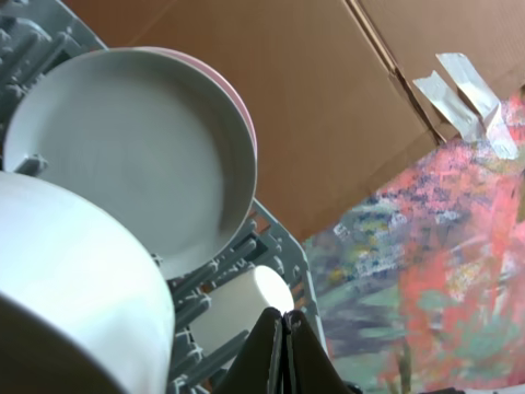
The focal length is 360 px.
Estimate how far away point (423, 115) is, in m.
0.814
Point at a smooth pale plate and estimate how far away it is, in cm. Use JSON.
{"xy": [130, 120], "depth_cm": 28.2}
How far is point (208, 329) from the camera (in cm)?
33.1
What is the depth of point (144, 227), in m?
0.302
